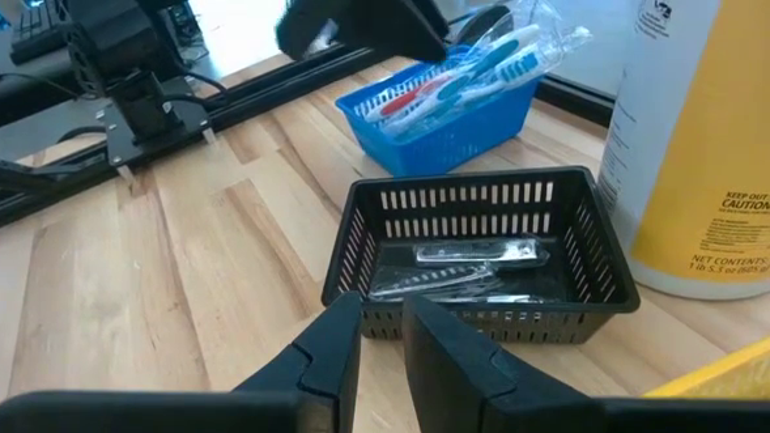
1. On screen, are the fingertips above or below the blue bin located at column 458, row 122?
In the image, the fingertips are below the blue bin located at column 458, row 122.
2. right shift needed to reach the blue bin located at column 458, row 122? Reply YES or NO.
YES
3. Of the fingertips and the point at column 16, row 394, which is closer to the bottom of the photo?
The point at column 16, row 394 is closer to the bottom edge than the fingertips.
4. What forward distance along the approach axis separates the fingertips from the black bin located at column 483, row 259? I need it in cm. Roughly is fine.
About 17 cm, forward only.
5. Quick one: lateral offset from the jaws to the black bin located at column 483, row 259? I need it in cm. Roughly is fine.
It's 8 cm to the right.
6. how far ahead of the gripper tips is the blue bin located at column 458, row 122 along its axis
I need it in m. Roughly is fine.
About 0.26 m.
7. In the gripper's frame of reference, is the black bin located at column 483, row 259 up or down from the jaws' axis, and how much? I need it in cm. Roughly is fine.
Move 6 cm down.
